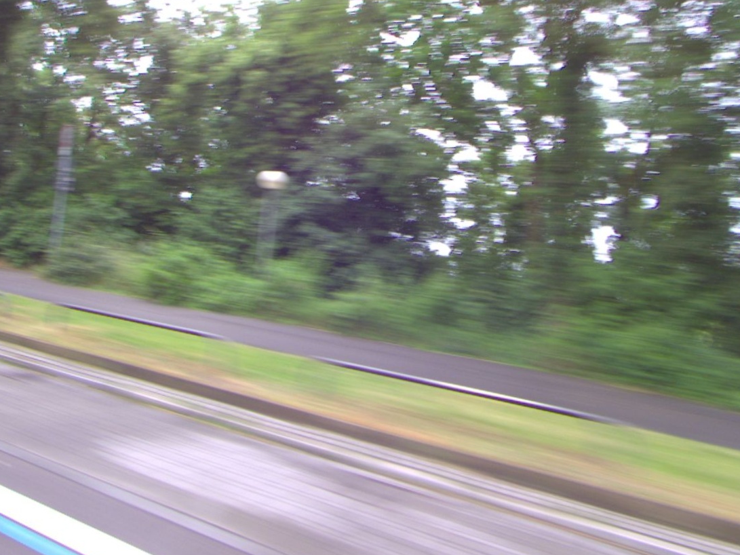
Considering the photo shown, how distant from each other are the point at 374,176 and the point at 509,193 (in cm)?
1583

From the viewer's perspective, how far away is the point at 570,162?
499 inches

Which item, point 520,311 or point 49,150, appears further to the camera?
point 49,150

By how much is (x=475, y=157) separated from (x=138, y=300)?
1027 inches

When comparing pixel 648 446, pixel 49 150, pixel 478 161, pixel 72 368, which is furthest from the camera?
pixel 478 161

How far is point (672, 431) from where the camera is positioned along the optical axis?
781 cm

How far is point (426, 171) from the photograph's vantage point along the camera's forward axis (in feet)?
64.7

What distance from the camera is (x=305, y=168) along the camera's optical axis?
831 inches

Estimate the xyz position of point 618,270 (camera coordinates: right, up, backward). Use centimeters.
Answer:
(686, 20, -1890)

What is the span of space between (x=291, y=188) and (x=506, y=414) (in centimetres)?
1521

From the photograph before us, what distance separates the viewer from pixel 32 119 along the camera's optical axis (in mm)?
22788

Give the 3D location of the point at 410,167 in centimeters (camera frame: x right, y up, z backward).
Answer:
(116, 314, -1995)

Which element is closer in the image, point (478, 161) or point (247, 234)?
point (247, 234)

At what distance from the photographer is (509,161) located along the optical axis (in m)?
31.2

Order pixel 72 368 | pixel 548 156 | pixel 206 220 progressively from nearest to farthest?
1. pixel 72 368
2. pixel 548 156
3. pixel 206 220

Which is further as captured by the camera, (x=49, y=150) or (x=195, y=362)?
(x=49, y=150)

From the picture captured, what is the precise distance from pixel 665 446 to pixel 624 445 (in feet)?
2.07

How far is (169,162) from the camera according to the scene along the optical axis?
84.1 ft

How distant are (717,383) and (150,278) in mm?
11286

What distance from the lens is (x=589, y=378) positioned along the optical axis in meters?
10.8

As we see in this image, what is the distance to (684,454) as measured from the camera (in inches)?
253

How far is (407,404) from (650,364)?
5193 mm

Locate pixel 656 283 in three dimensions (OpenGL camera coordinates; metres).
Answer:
(7.44, -0.15, -17.85)
